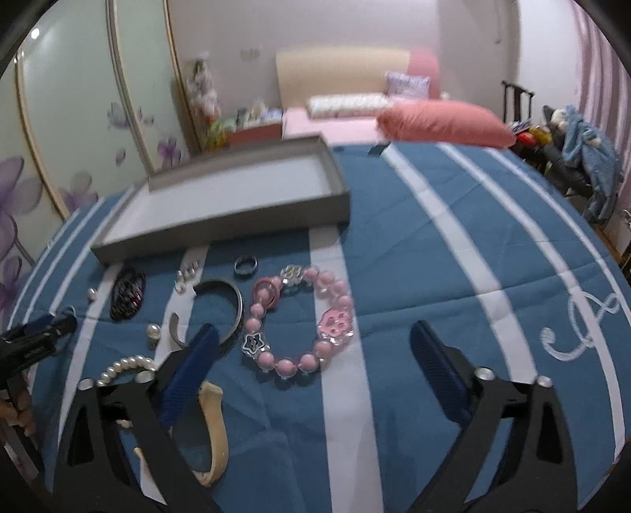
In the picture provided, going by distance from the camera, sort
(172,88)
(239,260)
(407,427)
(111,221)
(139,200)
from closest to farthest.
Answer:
(407,427) → (239,260) → (111,221) → (139,200) → (172,88)

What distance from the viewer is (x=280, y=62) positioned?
1.514 meters

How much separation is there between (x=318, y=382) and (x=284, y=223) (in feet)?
0.460

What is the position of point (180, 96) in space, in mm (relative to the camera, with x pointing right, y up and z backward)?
(-1183, 1401, -1548)

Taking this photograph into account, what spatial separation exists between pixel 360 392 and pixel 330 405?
0.062 feet

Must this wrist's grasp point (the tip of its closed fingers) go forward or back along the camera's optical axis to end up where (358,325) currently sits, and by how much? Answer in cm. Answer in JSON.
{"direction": "forward", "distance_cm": 2.7}

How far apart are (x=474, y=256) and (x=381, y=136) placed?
1255 millimetres

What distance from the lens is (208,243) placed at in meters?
0.225

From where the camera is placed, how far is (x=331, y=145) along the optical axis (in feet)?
1.281

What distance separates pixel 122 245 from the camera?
20.8 cm

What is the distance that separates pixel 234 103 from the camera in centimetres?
175.0

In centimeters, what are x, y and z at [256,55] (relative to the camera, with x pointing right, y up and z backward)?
(-49.1, 168.0, -147.1)

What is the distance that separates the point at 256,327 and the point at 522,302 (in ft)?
0.693

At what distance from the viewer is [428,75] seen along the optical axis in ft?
5.082

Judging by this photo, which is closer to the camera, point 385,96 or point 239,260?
point 239,260

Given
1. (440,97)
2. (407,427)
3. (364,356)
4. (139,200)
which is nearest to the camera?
(407,427)

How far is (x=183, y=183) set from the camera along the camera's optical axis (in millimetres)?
354

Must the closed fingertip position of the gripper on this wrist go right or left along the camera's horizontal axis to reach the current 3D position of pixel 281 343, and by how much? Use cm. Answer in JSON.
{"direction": "left", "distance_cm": 2.3}

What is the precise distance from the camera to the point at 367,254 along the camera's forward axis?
0.201m

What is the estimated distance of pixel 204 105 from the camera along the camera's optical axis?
5.124 feet

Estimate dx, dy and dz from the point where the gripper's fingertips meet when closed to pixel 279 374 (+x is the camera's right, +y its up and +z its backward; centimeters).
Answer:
(-2.3, -3.4, -0.5)

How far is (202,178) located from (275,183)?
0.144 meters

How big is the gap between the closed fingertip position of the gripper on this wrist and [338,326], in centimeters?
2.8

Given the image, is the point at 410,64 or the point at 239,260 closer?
the point at 239,260

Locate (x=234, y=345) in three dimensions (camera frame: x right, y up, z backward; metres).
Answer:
(-0.055, -0.061, -0.152)

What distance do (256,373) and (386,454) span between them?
9.3 centimetres
